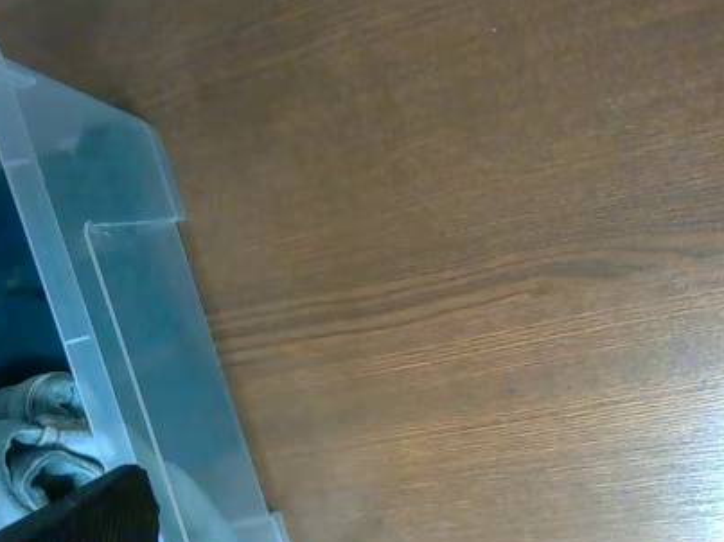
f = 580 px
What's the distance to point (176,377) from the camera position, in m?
Somewhere near 0.347 m.
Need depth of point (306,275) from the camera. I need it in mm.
I'd estimate 381 mm.
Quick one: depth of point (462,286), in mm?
Its depth is about 351 mm.
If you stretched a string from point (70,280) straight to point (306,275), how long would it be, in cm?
Around 14.0 cm.
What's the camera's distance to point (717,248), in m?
0.306 m or so.
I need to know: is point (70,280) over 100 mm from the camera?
Yes
